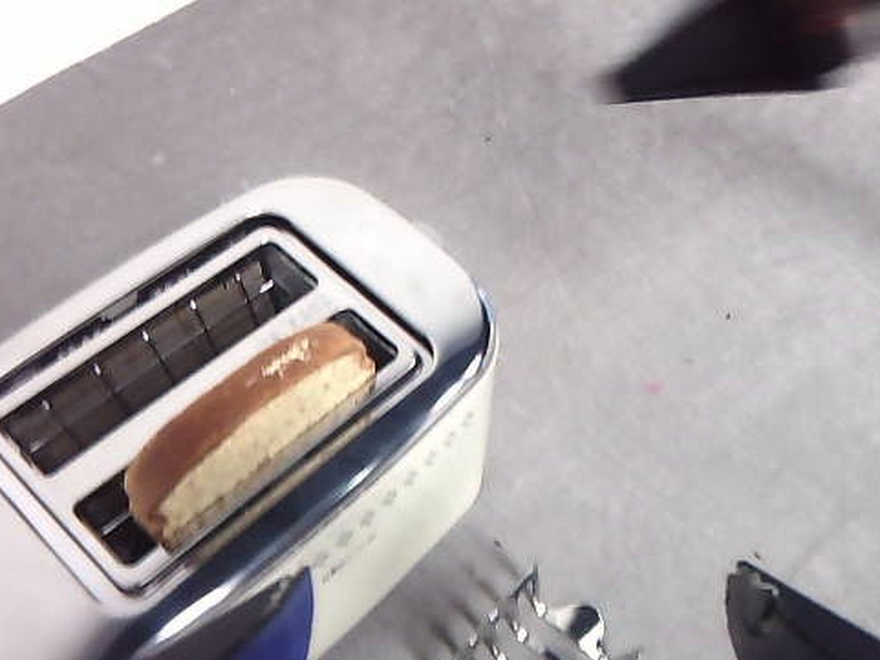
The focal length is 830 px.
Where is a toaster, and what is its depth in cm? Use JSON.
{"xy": [52, 584], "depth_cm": 31.0}
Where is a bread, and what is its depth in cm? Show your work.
Location: (209, 452)
Endpoints: (134, 517), (356, 339)
Span in the image = sqrt((356 - 134)^2 + (517 - 339)^2) = 285 px
Actual span ≈ 10.2 cm
Depth = focal length * actual span / span in the image = 830 * 10.2 / 285 = 29.7 cm
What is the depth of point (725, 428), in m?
0.571
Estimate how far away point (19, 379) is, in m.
0.350
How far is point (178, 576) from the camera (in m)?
0.316
